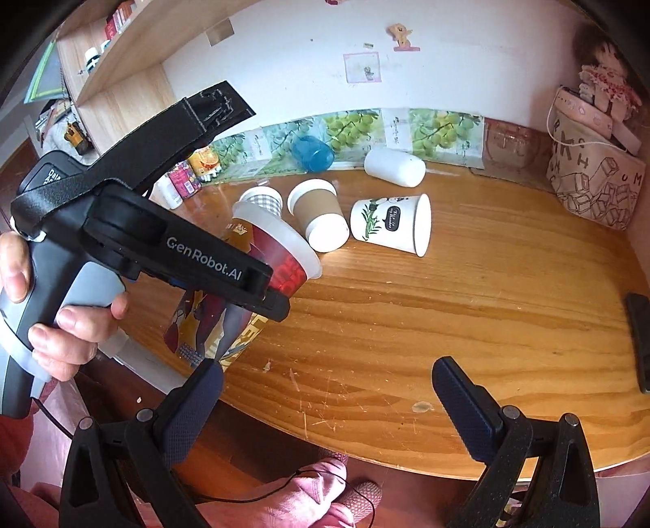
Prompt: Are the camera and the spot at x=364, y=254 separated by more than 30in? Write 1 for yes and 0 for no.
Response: 0

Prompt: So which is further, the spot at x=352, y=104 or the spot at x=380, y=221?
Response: spot at x=352, y=104

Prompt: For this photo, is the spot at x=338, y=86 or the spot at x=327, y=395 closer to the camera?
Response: spot at x=327, y=395

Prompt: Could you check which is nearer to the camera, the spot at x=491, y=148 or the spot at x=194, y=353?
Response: spot at x=194, y=353

